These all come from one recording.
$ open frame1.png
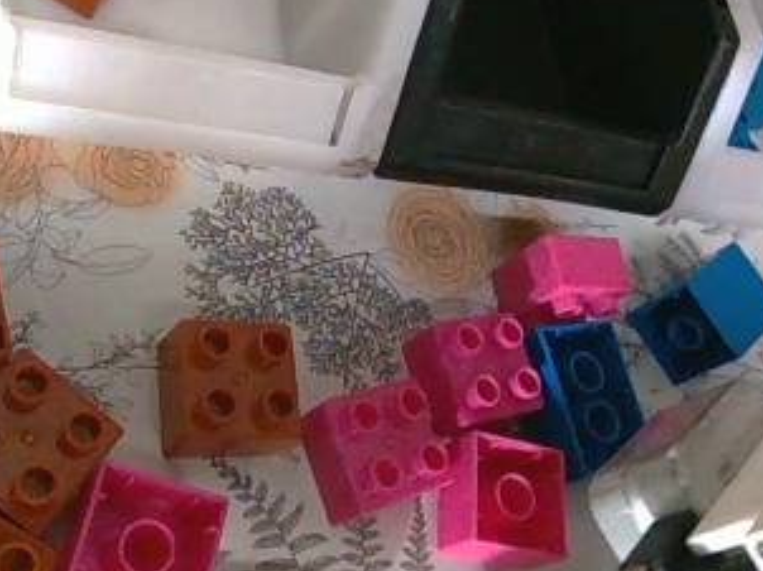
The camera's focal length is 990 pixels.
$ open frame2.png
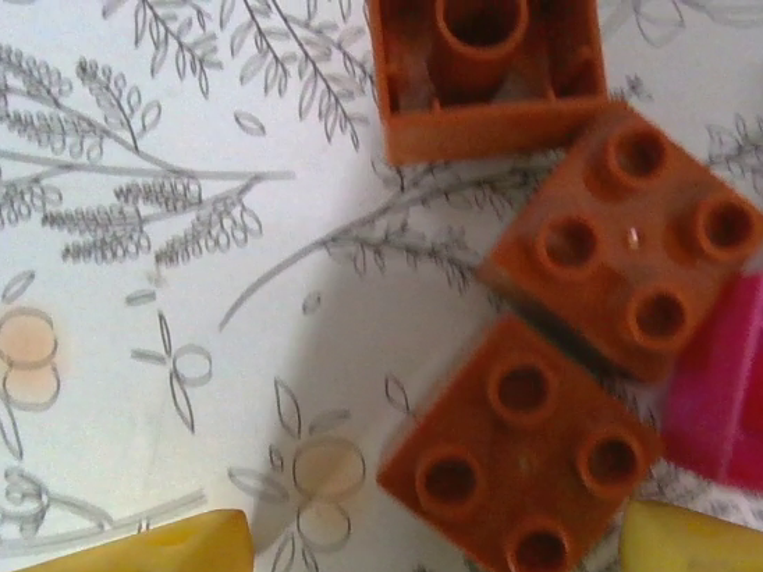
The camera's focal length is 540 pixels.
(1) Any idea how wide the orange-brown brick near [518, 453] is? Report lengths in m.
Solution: about 0.030 m
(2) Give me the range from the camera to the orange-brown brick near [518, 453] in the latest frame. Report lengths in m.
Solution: about 0.077 m
